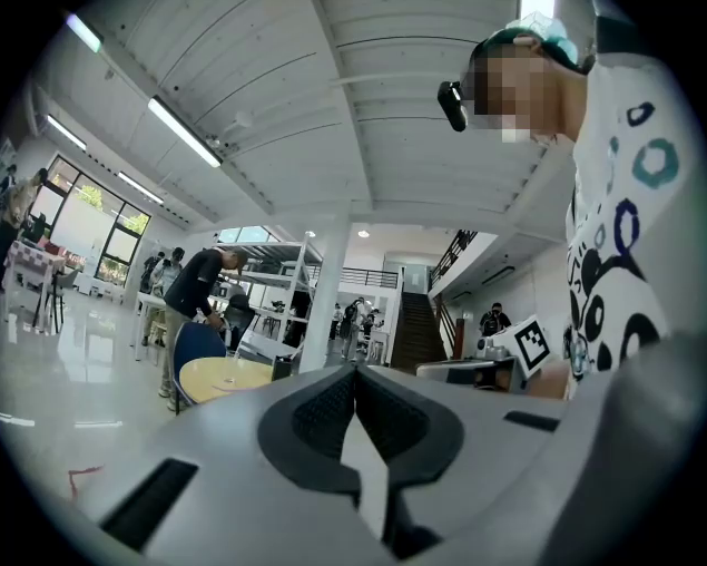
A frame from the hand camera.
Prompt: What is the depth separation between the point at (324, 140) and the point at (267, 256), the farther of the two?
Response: 1.01 meters

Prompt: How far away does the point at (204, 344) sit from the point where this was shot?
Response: 1.00 meters

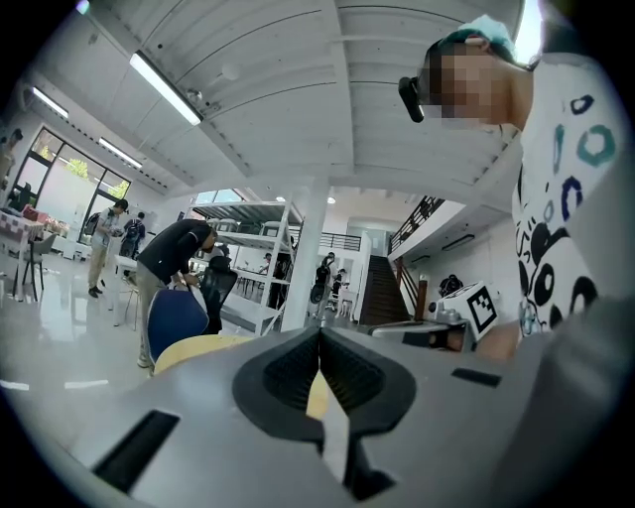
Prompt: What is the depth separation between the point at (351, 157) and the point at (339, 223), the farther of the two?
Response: 6.02 meters

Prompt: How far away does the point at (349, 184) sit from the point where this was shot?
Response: 2.22 meters

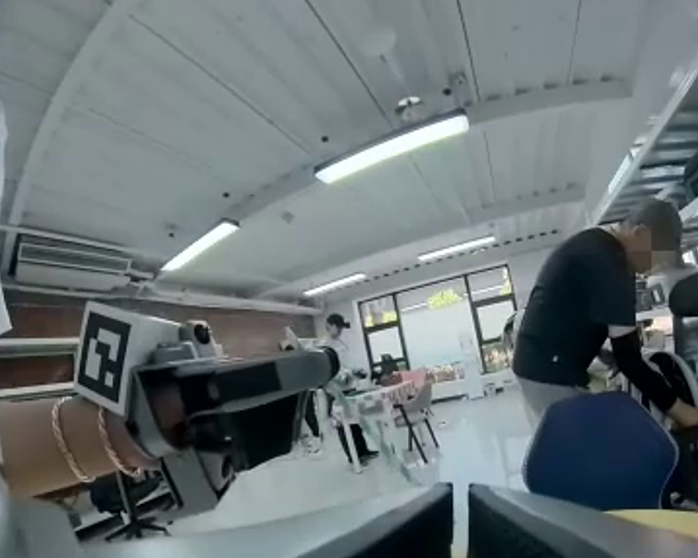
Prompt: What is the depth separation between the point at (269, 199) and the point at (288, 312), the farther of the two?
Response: 2.66 meters

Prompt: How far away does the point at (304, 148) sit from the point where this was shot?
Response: 2.70 meters

